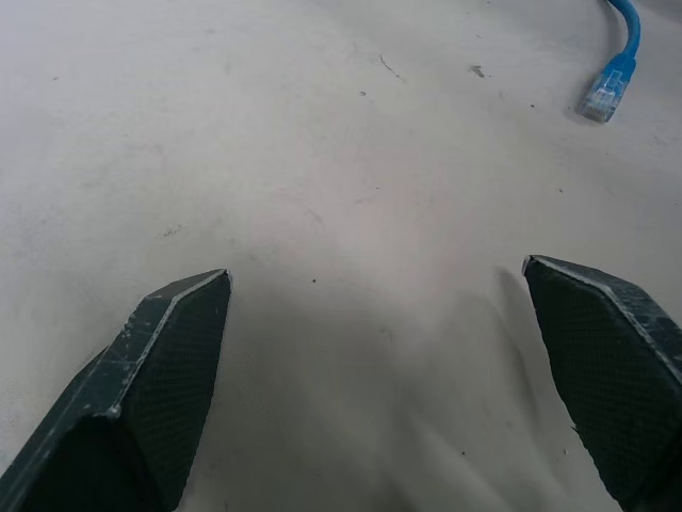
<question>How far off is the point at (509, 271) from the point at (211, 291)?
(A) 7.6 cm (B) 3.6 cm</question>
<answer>A</answer>
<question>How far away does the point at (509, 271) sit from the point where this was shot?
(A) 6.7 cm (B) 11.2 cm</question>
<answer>B</answer>
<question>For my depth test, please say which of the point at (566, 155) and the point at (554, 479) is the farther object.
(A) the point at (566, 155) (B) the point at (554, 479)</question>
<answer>A</answer>
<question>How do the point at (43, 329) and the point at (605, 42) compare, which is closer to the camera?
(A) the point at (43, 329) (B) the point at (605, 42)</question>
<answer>A</answer>
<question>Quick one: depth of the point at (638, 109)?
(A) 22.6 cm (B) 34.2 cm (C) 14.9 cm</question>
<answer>C</answer>
